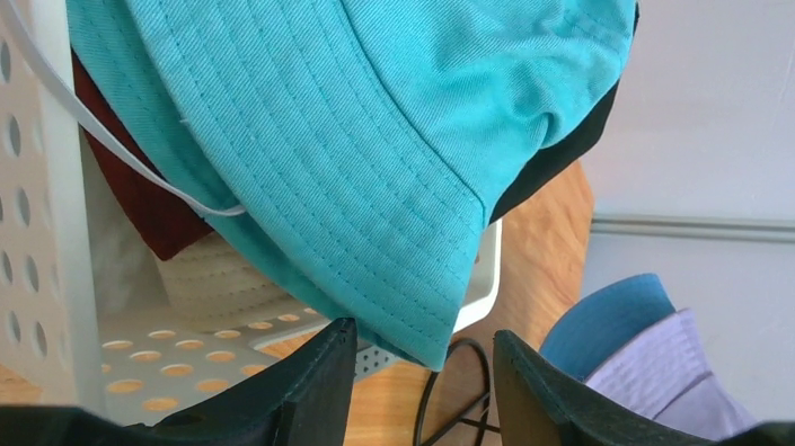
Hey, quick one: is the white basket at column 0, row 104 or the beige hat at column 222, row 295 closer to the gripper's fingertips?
the beige hat
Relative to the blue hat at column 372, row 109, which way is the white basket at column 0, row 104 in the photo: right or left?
left
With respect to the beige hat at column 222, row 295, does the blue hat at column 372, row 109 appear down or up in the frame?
up
